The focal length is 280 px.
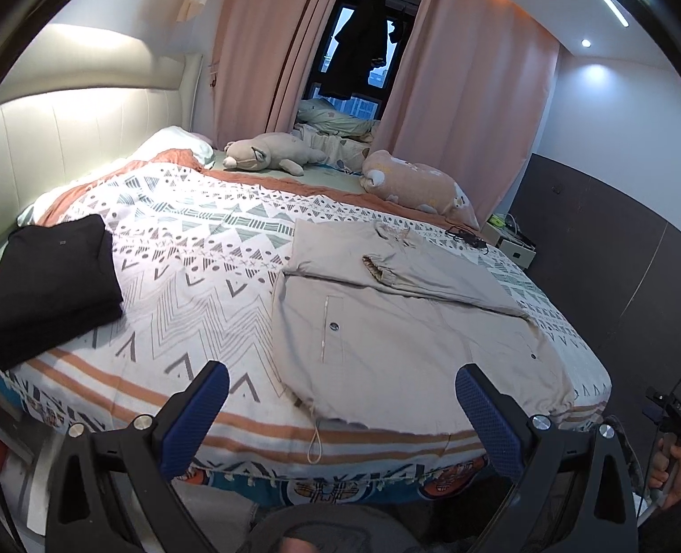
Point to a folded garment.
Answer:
[52,288]

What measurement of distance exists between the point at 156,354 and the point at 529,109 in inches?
98.45

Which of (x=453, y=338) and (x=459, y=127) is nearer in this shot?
(x=453, y=338)

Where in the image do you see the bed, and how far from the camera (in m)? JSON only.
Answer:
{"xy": [199, 269], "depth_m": 0.482}

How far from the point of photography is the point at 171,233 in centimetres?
57.5

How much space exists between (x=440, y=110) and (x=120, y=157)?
1.92m

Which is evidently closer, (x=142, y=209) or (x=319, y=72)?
(x=142, y=209)

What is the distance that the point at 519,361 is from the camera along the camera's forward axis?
46.6 centimetres

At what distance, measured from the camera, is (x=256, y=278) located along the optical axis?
1.663 feet

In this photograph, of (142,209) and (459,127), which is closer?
(142,209)

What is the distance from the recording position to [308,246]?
0.67 metres

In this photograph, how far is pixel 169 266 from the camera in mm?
449

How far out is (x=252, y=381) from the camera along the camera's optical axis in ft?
1.05

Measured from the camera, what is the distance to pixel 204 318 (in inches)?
14.97

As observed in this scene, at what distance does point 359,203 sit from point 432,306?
69.0 centimetres

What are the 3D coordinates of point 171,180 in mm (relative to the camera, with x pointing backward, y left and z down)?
(-808, 601, -349)

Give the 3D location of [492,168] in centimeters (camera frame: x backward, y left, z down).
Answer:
(-175.3, -115.5, -83.5)

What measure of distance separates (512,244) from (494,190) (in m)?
0.45

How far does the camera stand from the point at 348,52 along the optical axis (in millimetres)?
1558

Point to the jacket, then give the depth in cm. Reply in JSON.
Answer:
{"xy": [400, 332], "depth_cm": 45.9}
